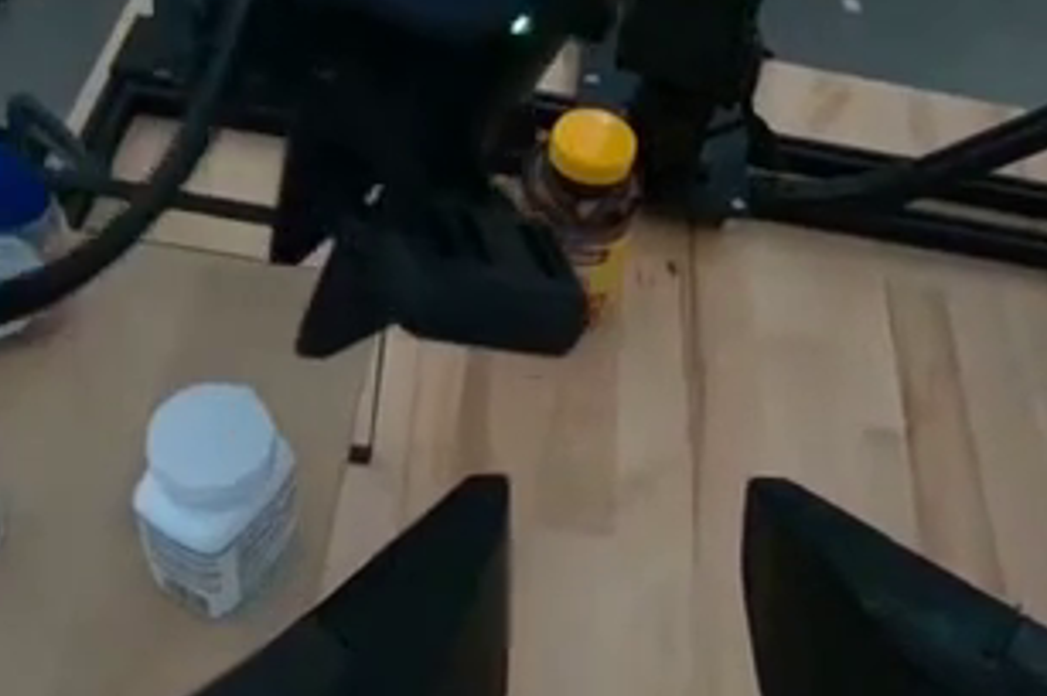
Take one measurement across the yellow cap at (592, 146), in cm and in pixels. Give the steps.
Physical size ≈ 4.7 cm
Opposite edges: (550, 136), (633, 157)
Size in the image = √((633 - 550)² + (157 - 136)²) = 86 px
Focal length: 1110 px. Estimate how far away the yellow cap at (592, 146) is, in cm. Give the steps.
Distance from the camera = focal length · physical size / size in the image = 1110 · 4.7 / 86 = 60.7 cm
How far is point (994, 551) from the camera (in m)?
0.650
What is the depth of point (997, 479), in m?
0.683
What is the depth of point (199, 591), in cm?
38.1
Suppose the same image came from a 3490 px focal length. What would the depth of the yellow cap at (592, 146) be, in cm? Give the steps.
Distance from the camera = focal length · physical size / size in the image = 3490 · 4.7 / 86 = 190.7 cm
